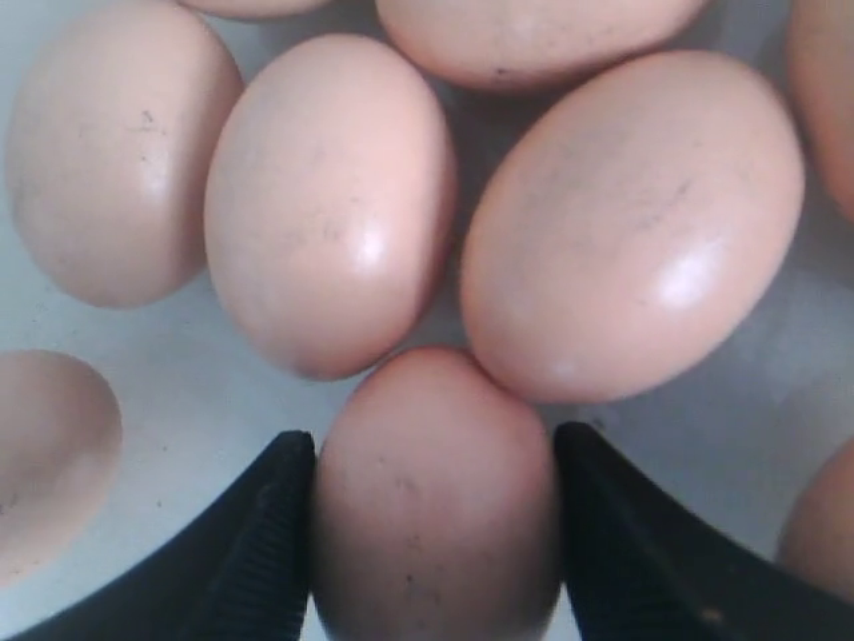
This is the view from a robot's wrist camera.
- grip width for the egg located at column 633, row 227 (metres): 0.038
- the egg located at column 633, row 227 span (metres): 0.053
